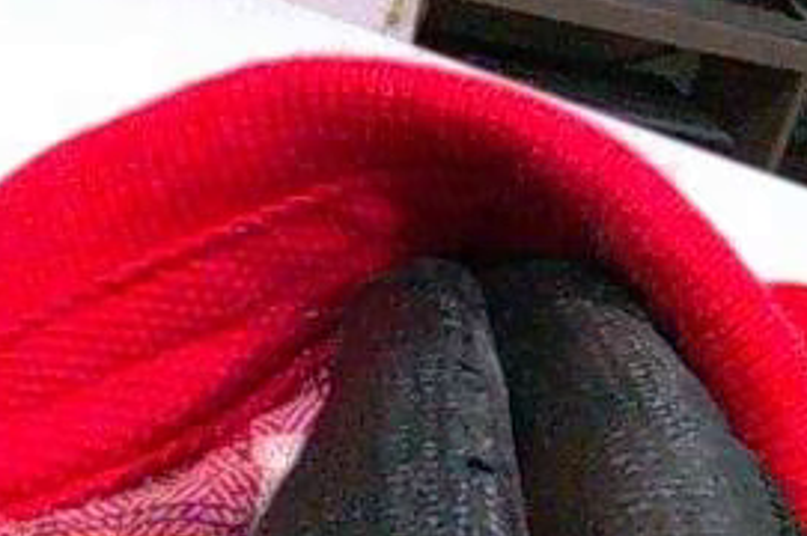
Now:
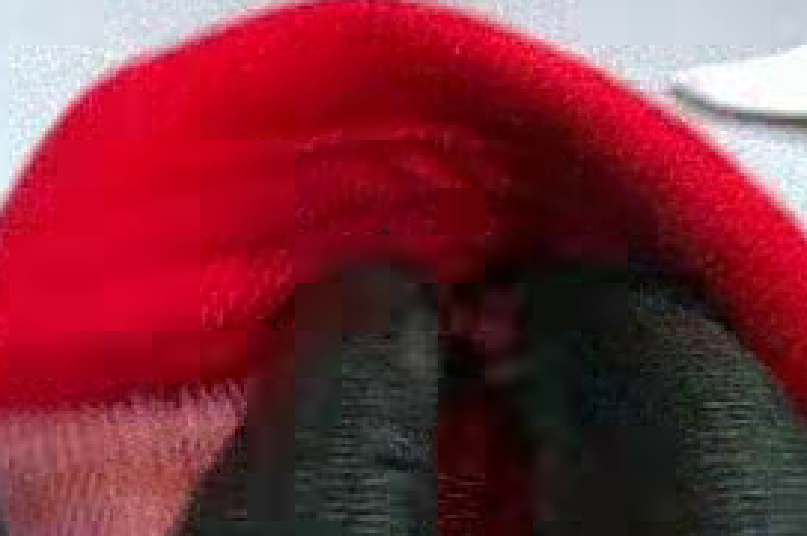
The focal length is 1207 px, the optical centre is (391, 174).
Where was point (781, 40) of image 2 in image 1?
hidden
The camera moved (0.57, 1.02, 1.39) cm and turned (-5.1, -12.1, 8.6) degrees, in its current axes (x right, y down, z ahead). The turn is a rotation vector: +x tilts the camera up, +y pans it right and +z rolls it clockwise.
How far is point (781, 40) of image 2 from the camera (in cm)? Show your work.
In image 1: hidden, so can't triangulate
Depth by eye ≈ 47.8 cm
